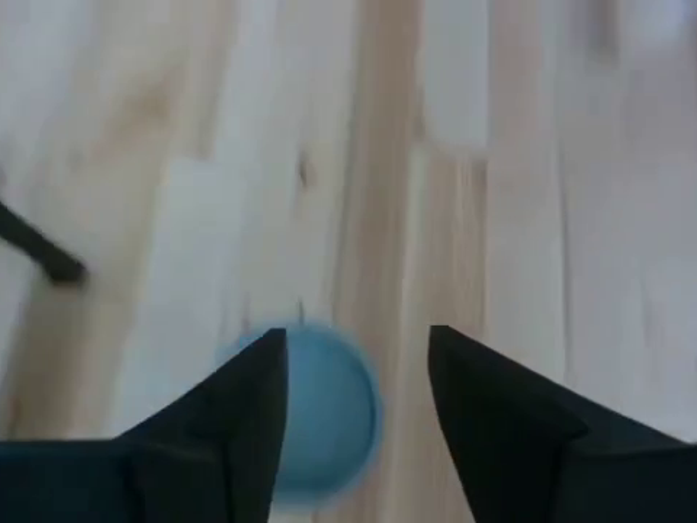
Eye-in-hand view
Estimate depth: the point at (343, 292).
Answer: 10 inches
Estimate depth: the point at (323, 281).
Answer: 10 inches
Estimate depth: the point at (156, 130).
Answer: 10 inches
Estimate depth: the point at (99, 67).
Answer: 10 inches
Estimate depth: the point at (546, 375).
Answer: 10 inches
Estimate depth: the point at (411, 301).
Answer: 10 inches
